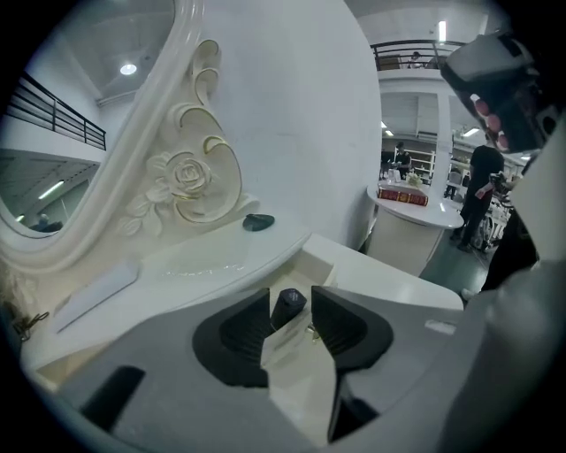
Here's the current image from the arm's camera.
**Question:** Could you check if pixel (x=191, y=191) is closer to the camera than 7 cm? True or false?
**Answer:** False.

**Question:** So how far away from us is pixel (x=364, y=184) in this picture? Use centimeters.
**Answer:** 82.6 cm.

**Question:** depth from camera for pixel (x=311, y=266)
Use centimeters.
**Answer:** 18.3 cm.

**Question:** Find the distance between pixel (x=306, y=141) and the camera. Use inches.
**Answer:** 14.0 in.

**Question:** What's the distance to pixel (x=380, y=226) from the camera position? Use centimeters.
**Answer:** 68.2 cm.

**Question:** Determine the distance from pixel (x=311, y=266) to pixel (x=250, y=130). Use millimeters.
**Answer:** 284 mm.

